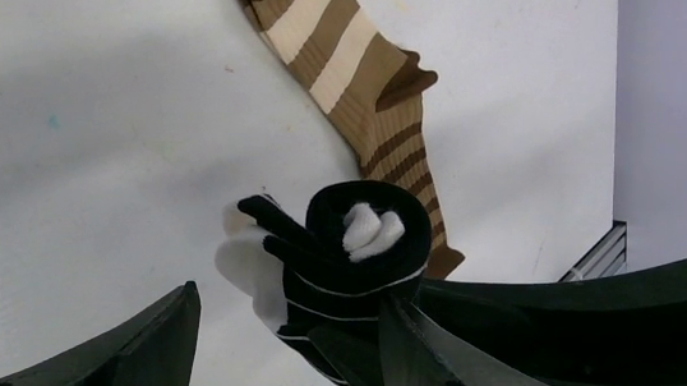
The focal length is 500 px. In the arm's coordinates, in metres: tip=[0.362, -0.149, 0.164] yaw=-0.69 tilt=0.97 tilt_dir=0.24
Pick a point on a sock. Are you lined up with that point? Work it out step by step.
Sock: at (367, 82)
Going straight down, the gripper lands at: (273, 293)
Gap right in the picture ≈ 0.183 m
Gap up in the picture ≈ 0.095 m
Picture right, in the arm's axes = (cos(yaw), sin(yaw)) = (cos(-0.69), sin(-0.69)) = (0.771, -0.637)
Picture up, in the arm's axes = (-sin(yaw), cos(yaw)) = (0.637, 0.771)
Move = gap right · picture right + gap up · picture up = 0.183 · (0.771, -0.637) + 0.095 · (0.637, 0.771) = (0.202, -0.043) m
Goal = tip + move = (0.362, -0.149) + (0.202, -0.043) = (0.564, -0.192) m
Length of the move = √(0.202² + (-0.043)²) = 0.207 m
Lined up (within 0.02 m)? 0.207 ≥ 0.02, so no
